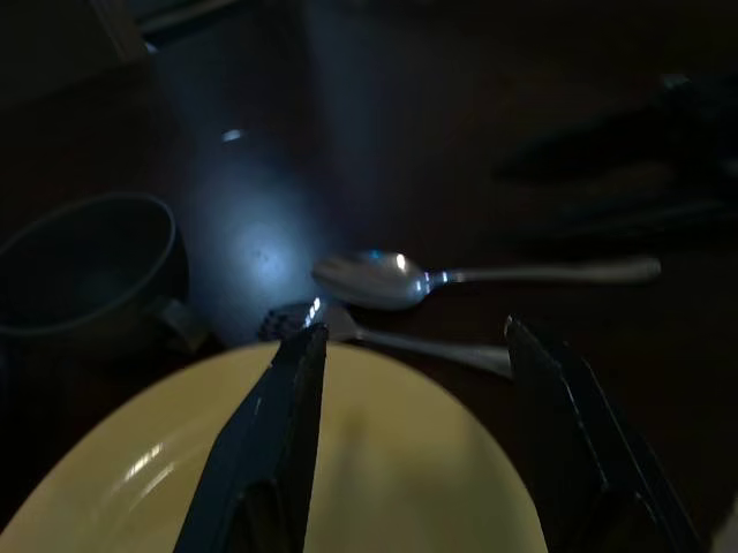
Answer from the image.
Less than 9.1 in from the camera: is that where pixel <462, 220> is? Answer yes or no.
No
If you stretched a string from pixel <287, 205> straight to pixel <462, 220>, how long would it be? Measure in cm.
Approximately 12.6 cm
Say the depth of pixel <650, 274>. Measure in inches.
Approximately 9.7 in
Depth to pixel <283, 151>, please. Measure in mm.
Approximately 393 mm
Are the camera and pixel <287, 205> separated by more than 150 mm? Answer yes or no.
Yes
